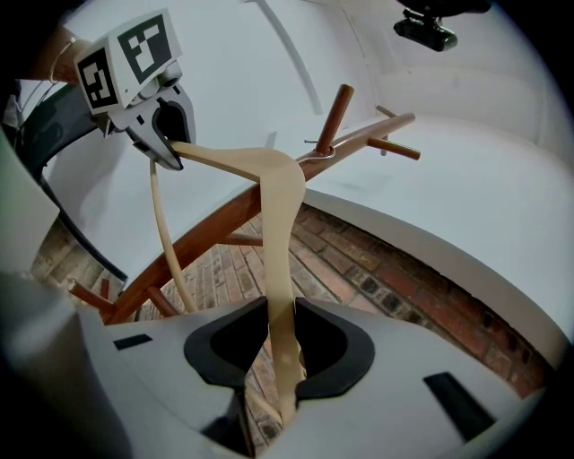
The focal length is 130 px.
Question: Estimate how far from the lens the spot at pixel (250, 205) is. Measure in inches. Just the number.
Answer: 5.7

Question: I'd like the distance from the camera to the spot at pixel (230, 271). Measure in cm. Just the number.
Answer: 54.2

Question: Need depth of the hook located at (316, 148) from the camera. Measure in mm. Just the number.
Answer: 158

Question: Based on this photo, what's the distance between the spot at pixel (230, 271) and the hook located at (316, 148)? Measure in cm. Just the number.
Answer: 55.3

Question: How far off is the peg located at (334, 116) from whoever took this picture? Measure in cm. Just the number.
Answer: 12.7

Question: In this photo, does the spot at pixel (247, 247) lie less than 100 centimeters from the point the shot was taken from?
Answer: Yes.

